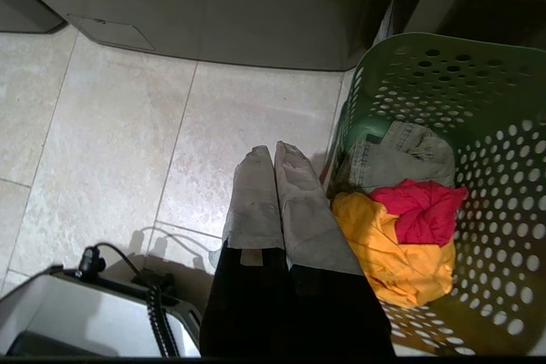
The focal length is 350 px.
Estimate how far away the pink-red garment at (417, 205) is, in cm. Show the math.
Actual span ≈ 10.8 cm
Edges: (414, 243), (419, 182)
Span in pixels = √((419 − 414)² + (243 − 182)²) = 61 px
Distance = focal length × actual span ÷ span in pixels = 350 × 10.8 ÷ 61 = 62.0 cm
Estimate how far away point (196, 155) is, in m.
0.818
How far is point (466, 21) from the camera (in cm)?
50.6
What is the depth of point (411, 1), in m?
0.532
